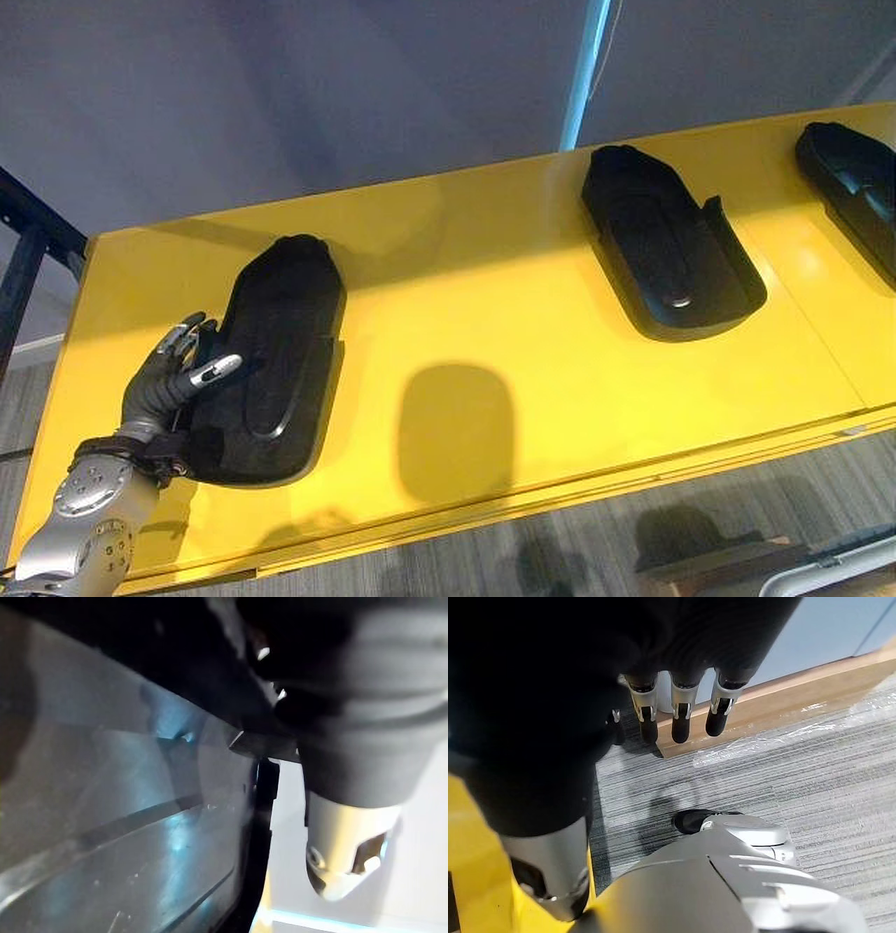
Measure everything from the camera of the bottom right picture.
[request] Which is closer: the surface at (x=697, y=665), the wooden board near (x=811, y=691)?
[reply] That would be the surface at (x=697, y=665).
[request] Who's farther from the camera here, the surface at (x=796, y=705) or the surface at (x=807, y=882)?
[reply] The surface at (x=796, y=705) lies farther out.
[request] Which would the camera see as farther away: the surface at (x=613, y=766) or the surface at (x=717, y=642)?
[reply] Probably the surface at (x=613, y=766).
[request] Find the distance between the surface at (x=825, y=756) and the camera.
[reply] It's roughly 20.5 inches from the lens.
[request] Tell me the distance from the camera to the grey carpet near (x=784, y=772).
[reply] About 20.8 inches.
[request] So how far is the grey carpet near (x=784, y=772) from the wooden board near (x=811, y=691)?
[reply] Best guess: 8.2 inches.
